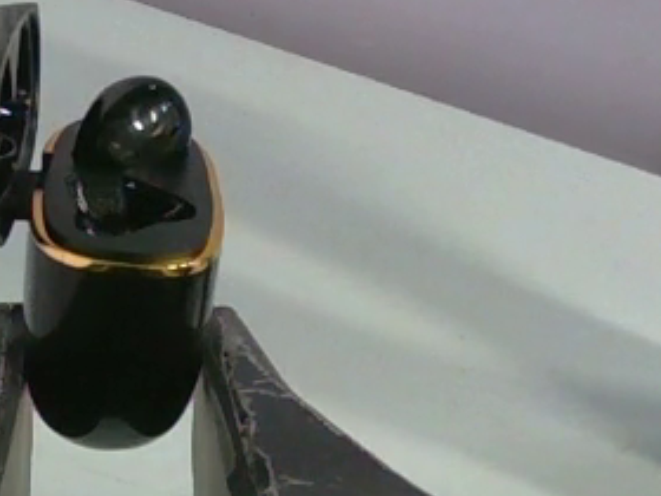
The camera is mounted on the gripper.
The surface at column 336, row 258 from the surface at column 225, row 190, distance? Around 92 millimetres
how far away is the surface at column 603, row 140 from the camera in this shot Around 875 millimetres
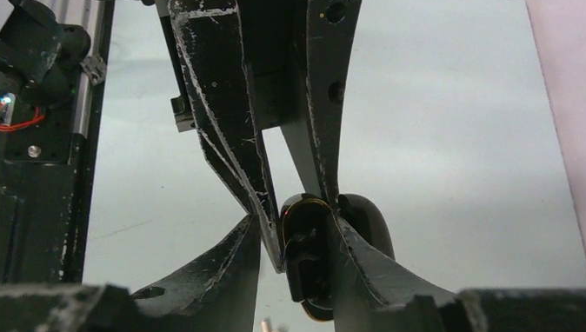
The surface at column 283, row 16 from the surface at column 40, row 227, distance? Around 439 millimetres
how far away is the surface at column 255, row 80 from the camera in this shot Around 170 millimetres
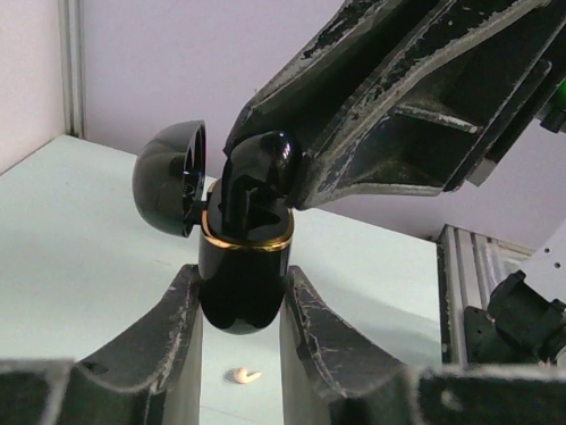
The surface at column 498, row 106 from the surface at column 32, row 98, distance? Around 823 millimetres
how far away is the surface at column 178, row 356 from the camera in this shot Around 86 millimetres
